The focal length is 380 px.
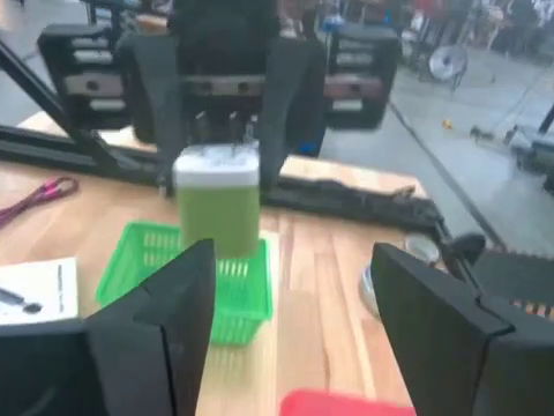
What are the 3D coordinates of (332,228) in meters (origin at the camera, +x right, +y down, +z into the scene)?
(0.083, 0.030, 0.560)

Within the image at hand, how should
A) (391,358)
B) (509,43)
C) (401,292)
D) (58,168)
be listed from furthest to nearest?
(509,43) > (58,168) > (391,358) > (401,292)

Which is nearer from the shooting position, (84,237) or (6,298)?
(6,298)

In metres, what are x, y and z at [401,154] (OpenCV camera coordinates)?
(1.063, -0.462, 3.229)

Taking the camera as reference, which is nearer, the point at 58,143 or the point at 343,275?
the point at 343,275

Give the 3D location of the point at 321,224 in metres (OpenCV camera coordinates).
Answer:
(0.066, 0.025, 0.563)

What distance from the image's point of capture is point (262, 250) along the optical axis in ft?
1.348

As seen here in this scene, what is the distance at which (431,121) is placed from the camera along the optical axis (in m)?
3.955

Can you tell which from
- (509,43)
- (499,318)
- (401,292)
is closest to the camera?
(499,318)

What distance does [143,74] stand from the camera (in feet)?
0.593

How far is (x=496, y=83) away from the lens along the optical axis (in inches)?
170.07

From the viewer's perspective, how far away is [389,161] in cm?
302.8

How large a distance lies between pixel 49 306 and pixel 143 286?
0.328 m

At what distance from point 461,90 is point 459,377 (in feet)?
16.809

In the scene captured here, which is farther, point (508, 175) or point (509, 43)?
point (509, 43)

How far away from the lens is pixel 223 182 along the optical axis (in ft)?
0.475

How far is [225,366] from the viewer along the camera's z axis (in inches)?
13.43

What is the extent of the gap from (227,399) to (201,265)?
275 mm

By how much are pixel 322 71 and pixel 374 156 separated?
9.748ft

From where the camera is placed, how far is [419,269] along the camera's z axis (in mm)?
88

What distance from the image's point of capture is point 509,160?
3.551 meters

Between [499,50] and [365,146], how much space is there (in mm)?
2427

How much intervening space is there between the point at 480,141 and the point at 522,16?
62.15 inches
